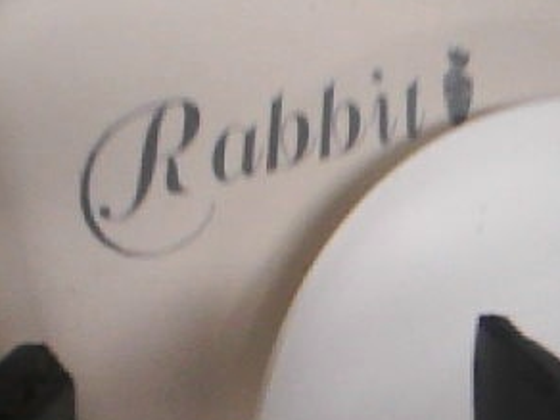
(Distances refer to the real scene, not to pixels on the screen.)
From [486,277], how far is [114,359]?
0.09m

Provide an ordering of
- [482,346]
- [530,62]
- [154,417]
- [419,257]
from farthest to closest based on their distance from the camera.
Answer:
[530,62], [419,257], [154,417], [482,346]

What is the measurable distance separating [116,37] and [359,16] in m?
0.06

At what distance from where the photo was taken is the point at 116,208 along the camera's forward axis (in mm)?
199

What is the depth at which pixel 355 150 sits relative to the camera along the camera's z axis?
0.711 feet

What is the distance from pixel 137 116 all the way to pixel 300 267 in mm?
49

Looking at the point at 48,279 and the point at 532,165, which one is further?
the point at 532,165

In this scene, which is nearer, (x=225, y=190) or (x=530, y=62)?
(x=225, y=190)

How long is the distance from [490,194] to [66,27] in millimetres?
103

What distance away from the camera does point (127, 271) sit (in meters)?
0.20

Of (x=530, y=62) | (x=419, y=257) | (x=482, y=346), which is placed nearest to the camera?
(x=482, y=346)

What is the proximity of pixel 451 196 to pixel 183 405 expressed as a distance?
7.5 cm

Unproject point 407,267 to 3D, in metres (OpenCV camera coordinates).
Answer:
(0.029, 0.013, 0.211)

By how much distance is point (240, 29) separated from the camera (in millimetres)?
217

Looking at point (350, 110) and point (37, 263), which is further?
point (350, 110)

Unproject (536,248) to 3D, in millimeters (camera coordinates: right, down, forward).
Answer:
(61, 9, 224)

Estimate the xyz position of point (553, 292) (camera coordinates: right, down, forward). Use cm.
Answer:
(6.4, 1.9, 22.3)

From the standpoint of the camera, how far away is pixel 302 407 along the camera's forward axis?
0.645 ft

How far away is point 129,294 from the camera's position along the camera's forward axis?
0.20 meters

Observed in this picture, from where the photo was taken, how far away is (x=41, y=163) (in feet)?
0.65

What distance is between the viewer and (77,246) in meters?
0.20

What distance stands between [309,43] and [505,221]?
0.06 m

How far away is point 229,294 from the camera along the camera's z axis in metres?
0.20
